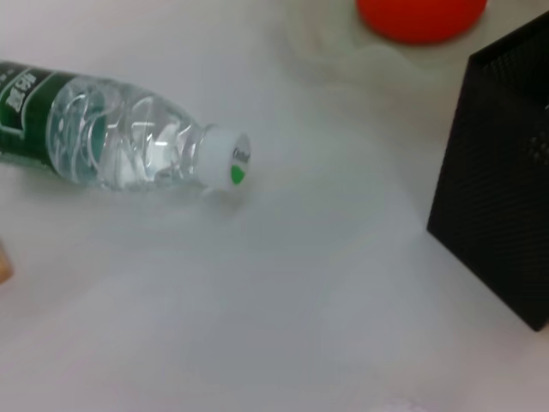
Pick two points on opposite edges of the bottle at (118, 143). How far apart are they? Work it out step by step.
Real span ≈ 5.7 cm
Edge pixels: (111, 188), (129, 84)
Apparent span = √((129 − 111)² + (188 − 84)²) = 106 px
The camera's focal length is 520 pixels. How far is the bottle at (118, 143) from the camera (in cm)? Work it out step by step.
Depth = focal length × real span / apparent span = 520 × 5.7 / 106 = 28.0 cm
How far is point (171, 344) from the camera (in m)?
0.252
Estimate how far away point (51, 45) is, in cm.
40.1
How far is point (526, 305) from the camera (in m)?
0.231
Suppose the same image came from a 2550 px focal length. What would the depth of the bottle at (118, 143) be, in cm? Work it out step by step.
Depth = focal length × real span / apparent span = 2550 × 5.7 / 106 = 137.1 cm
